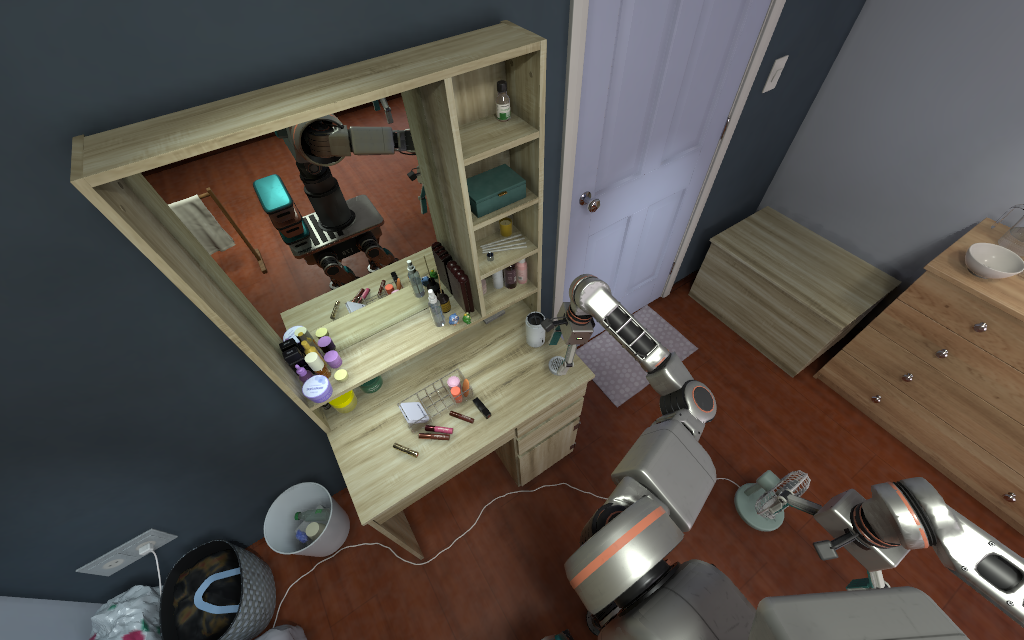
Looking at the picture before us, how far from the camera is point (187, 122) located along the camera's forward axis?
64.8 centimetres

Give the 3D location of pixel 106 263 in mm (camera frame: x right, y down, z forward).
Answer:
(-778, -108, 784)

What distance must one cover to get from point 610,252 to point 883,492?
1366 mm

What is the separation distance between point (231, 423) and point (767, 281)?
2.27 meters

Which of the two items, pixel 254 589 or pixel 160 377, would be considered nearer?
pixel 160 377

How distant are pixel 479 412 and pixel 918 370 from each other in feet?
5.92

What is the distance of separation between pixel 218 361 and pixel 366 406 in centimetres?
41.5

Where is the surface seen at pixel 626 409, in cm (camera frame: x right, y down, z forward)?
(57.5, 44.9, 205.1)

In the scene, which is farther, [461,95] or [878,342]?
[878,342]

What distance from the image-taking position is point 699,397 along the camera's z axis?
0.89 m

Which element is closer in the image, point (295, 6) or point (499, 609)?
point (295, 6)

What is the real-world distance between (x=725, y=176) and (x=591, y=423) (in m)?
1.34

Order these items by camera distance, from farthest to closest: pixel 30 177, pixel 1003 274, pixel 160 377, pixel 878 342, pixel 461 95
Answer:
pixel 878 342 → pixel 1003 274 → pixel 160 377 → pixel 461 95 → pixel 30 177

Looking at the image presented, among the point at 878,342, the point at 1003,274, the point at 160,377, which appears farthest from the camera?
the point at 878,342

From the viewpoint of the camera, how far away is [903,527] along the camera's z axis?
0.54 metres

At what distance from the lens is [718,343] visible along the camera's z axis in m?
2.27

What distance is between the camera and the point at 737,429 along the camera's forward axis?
1965 mm

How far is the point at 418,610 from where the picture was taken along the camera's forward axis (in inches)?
62.16

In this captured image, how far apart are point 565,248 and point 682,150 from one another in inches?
24.37

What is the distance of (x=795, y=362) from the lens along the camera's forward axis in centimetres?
206.2

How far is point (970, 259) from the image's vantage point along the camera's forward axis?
139.8 cm

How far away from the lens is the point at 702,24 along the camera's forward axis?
1241 mm

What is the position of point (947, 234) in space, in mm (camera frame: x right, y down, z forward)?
(1857, -365, 1742)
